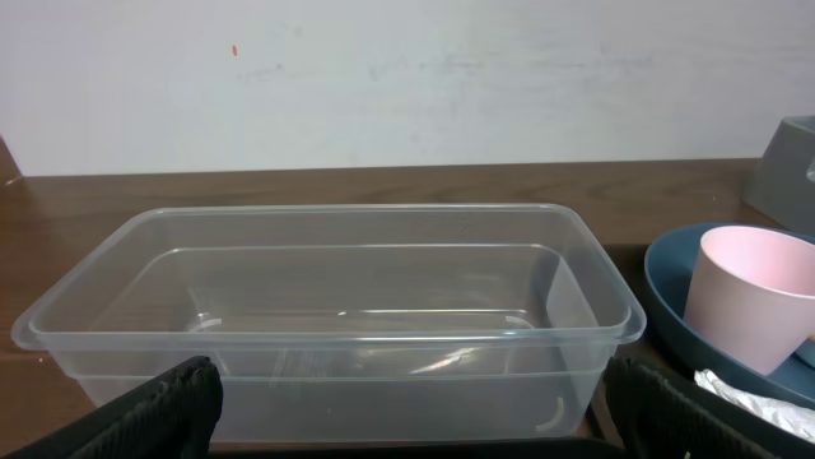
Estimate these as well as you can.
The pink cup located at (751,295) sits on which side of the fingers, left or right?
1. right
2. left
1.
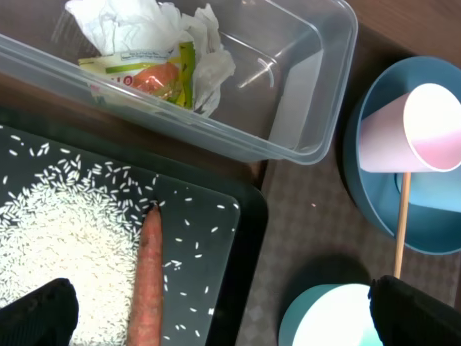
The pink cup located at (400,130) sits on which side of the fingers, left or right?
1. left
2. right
2.
